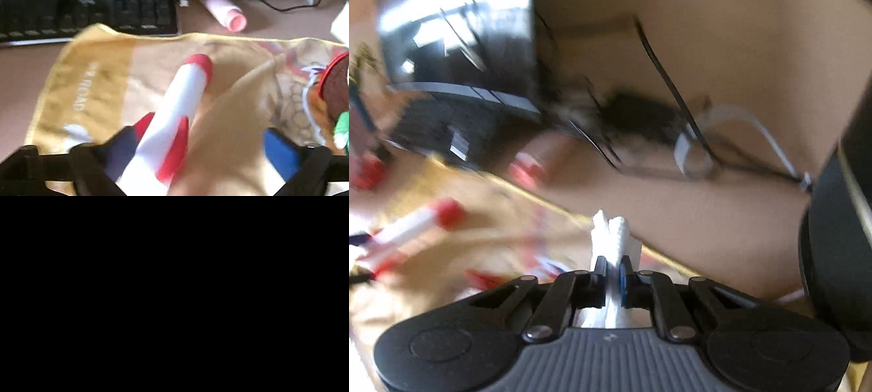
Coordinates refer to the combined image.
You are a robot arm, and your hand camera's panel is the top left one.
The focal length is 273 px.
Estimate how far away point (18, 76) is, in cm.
24.7
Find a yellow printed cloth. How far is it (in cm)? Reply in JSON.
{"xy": [112, 81], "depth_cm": 26.5}
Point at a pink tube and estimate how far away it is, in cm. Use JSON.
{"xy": [228, 14], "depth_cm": 35.4}
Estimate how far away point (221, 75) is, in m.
0.295
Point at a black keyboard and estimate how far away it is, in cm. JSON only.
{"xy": [54, 1], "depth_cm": 29.5}
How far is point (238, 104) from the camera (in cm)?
26.4
